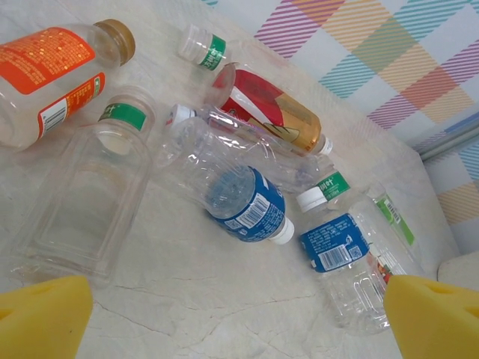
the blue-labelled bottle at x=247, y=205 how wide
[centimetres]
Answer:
approx. 5.1 centimetres
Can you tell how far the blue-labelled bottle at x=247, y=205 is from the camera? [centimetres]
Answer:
approx. 24.6 centimetres
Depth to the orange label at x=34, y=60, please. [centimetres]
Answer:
approx. 18.3 centimetres
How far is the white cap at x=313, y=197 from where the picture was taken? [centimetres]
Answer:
approx. 33.3 centimetres
